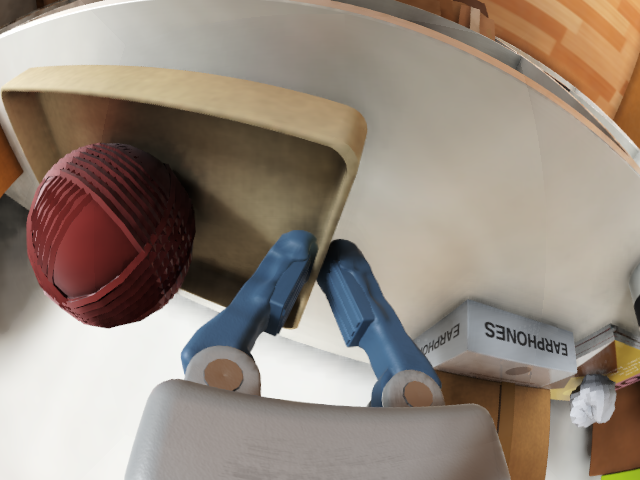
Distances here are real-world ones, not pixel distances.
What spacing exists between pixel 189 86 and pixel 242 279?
127mm

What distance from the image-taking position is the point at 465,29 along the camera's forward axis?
323 mm

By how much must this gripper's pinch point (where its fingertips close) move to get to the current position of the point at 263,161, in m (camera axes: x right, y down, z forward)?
(-0.020, -0.036, -0.020)

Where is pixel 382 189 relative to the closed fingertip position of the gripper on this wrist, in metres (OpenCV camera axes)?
(0.036, -0.035, 0.034)

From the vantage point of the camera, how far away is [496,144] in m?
0.115

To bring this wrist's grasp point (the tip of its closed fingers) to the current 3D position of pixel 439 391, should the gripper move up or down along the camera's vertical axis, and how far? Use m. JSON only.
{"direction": "down", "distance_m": 0.036}

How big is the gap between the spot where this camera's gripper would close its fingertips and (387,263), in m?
0.097

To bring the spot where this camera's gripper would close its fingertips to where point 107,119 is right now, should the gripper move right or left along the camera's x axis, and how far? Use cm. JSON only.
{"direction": "left", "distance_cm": 9.8}

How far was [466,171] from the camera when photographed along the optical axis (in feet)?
0.432

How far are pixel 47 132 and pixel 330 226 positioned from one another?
0.186 meters

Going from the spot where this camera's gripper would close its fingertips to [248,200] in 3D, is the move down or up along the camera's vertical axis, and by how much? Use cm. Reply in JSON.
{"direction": "up", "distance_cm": 2.4}

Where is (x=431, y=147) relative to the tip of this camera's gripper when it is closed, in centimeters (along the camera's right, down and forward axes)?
(5.6, -5.2, 0.6)

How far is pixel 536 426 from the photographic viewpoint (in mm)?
192

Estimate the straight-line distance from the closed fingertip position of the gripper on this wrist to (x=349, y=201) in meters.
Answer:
0.060

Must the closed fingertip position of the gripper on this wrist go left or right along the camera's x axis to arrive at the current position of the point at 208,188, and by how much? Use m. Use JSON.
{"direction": "left", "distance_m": 0.049}

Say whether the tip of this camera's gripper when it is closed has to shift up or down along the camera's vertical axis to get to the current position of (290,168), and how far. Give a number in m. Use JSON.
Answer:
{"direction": "up", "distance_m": 0.033}

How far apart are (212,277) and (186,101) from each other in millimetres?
128

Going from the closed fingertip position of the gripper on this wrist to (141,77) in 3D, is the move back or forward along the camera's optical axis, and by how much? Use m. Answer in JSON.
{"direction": "back", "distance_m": 0.051}

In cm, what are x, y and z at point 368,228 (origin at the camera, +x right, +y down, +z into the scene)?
(3.1, -0.7, 18.4)

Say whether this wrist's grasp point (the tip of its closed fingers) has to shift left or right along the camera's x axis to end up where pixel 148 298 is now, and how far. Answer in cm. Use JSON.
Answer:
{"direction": "left", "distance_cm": 6.3}
